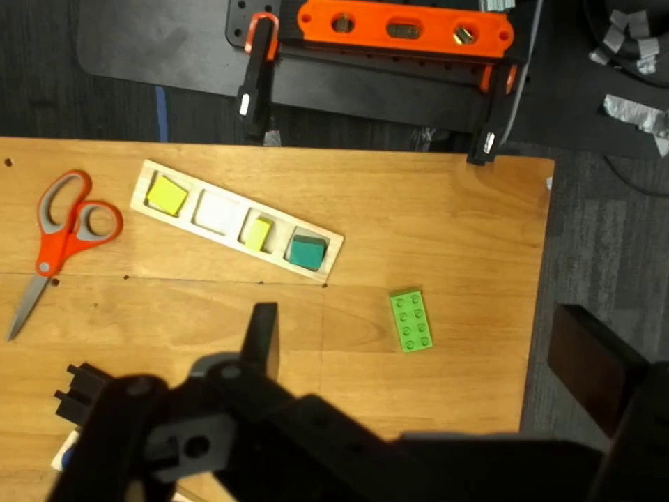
- What's the depth of the green brick seen at (410, 320) in this frame? Use centimetres. Answer in JSON.
- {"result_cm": 53.7}
- How far does pixel (520, 25) sit from the wooden tray seen at (230, 239)? Use centimetres. Answer in JSON.
- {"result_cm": 33.9}
- between the wooden tray seen at (230, 239) and pixel (568, 276) which is further from camera
Answer in JSON.
- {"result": "pixel (568, 276)"}
- Compute the norm of the vector from the green brick seen at (410, 320) to pixel (606, 92). Use centimetres. Answer in JSON.
- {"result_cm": 29.4}
- How far is pixel (108, 405) away from pixel (568, 276)? Use centimetres. Answer in JSON.
- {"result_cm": 153.4}
- how far is pixel (348, 50) from pixel (214, 49) in real life
Use centimetres. Answer in JSON.
- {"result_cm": 13.1}
- Hey, which is nearer the camera, pixel (108, 405) or pixel (214, 49)? Answer in JSON.
- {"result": "pixel (108, 405)"}
